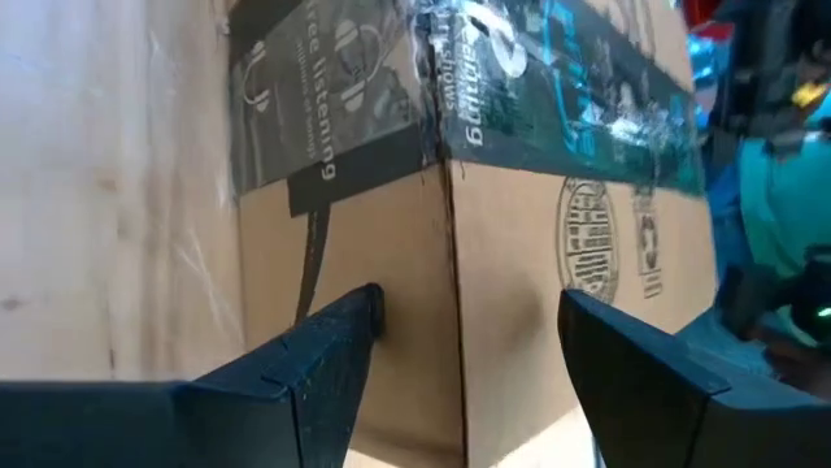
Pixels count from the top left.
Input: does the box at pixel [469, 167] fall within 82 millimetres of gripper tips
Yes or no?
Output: Yes
